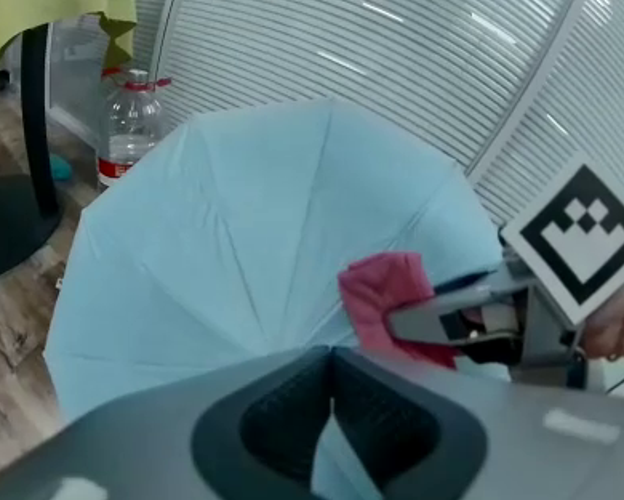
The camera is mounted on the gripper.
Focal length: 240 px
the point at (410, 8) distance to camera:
410 millimeters
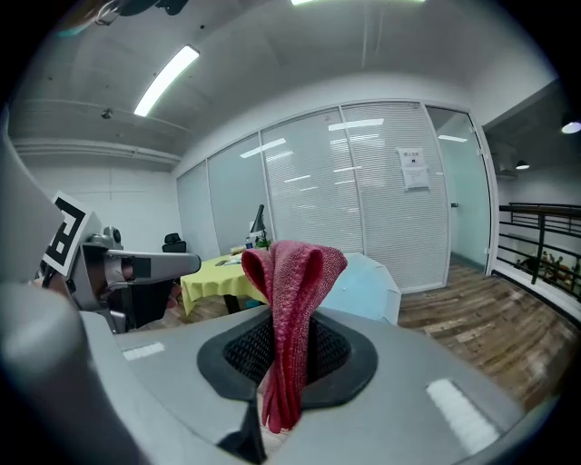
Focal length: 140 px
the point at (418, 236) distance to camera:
1342 millimeters
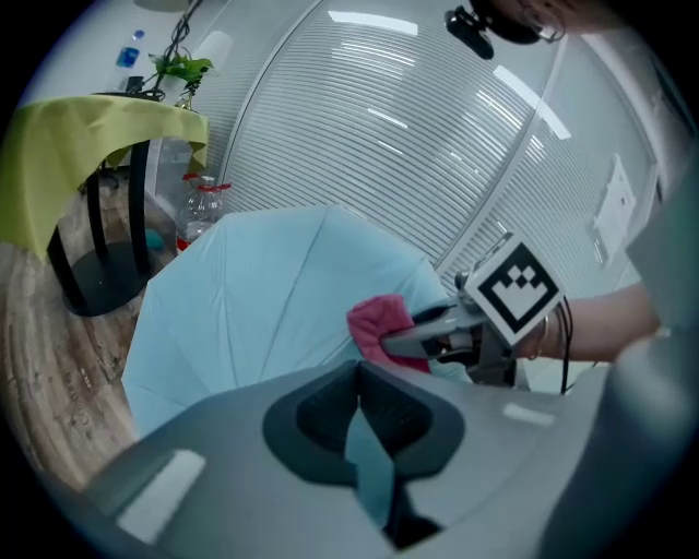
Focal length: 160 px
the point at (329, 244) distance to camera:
307 millimeters
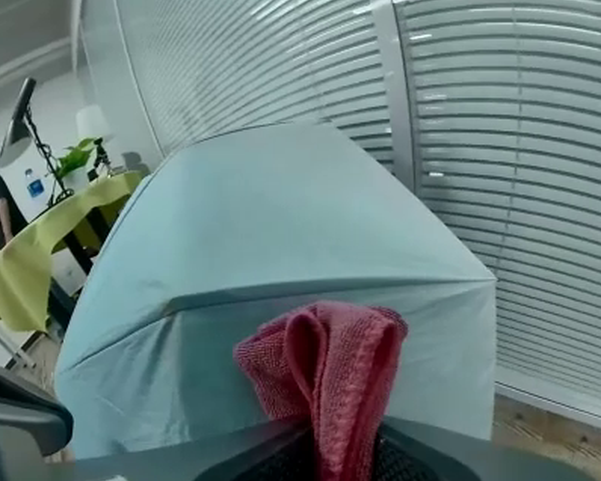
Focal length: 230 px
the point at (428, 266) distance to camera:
135 millimeters
